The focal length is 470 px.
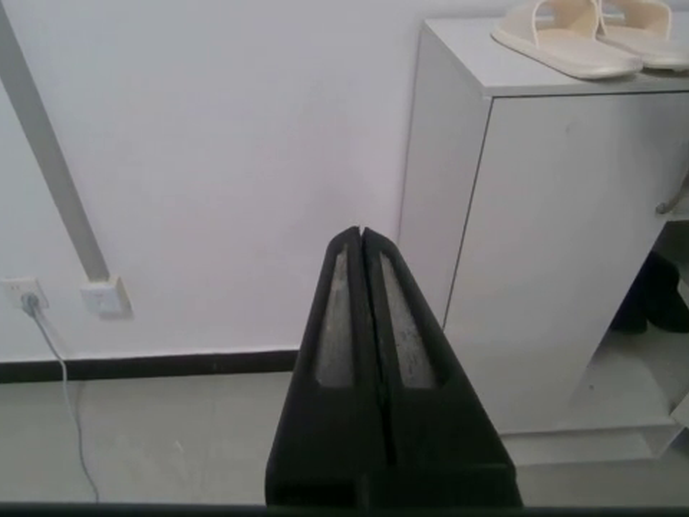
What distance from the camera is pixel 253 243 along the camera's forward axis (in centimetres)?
80.3

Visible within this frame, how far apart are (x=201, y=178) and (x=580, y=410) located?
752 millimetres

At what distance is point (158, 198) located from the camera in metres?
0.73

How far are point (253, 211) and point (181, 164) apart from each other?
0.13 metres

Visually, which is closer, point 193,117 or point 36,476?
point 193,117

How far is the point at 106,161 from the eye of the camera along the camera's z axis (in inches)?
26.89

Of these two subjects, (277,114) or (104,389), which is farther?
(104,389)

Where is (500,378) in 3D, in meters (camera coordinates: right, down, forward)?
(0.222, 0.172, 0.683)

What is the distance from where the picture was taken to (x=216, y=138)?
0.68 meters

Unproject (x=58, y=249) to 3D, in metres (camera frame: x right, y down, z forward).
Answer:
(-0.486, -0.016, 0.772)

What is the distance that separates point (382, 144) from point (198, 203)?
302mm

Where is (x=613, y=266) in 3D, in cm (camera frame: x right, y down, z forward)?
(31.1, 0.9, 55.9)

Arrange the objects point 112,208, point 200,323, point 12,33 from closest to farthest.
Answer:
point 12,33
point 112,208
point 200,323

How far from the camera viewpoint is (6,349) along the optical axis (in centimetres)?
91.6

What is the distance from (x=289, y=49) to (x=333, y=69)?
0.211ft

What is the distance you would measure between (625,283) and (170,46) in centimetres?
64.1

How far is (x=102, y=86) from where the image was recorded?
61.8 cm

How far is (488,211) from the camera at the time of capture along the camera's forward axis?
0.48 metres

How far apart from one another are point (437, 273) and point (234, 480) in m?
0.56

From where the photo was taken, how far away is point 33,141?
25.11 inches

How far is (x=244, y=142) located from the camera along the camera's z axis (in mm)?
687

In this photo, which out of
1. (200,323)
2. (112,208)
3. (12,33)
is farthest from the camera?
(200,323)
